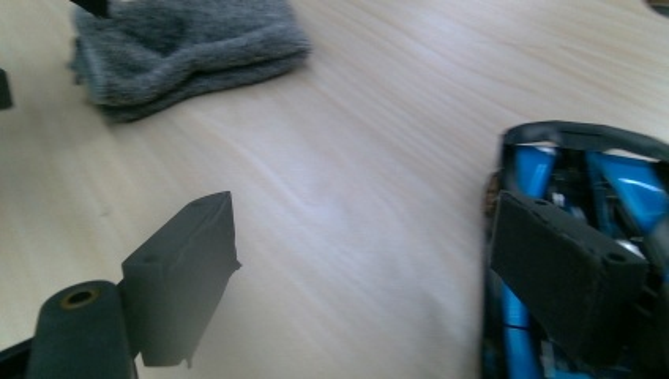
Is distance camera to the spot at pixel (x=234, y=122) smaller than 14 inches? Yes
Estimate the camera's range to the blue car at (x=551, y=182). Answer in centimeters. 14.6 centimeters
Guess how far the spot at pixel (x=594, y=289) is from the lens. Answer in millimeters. 64 millimeters
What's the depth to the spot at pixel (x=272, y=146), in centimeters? 20.0 centimeters
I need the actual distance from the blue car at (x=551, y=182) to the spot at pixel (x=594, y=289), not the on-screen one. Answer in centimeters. 9.6 centimeters
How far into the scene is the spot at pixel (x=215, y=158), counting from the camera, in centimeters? 19.9 centimeters
